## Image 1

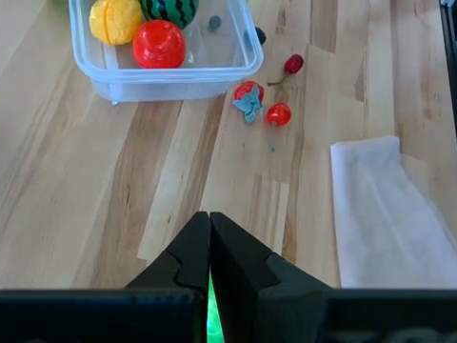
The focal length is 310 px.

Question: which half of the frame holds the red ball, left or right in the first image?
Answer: Left

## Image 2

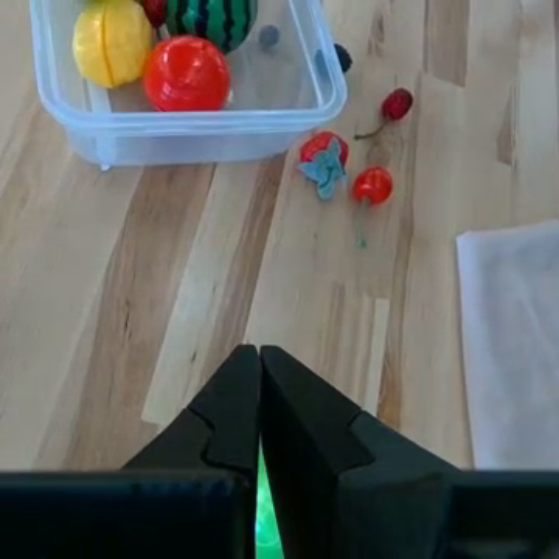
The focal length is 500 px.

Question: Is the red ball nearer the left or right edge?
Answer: Left

